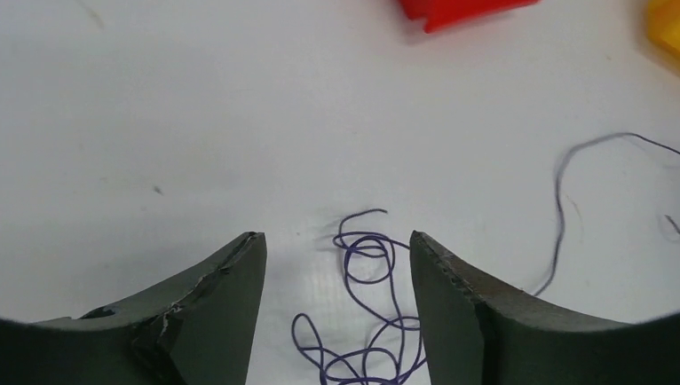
**Tell me by how much the point at (512, 204) is farther from the camera than the point at (5, 224). Measure in centimeters. Number only.**
9.4

**Find the distance between the point at (580, 14) and the camera. Measure in centimeters. Number only.**
36.7

**Now find how far the point at (620, 63) is from the point at (512, 204). Measure in centimeters. Number only.**
20.3

**Give the depth of the point at (382, 223) relative to the camera. Measure in centimeters. Number only.**
26.7

**I need to know which is nearer the camera, the point at (191, 245) or the point at (620, 63).**
point at (191, 245)

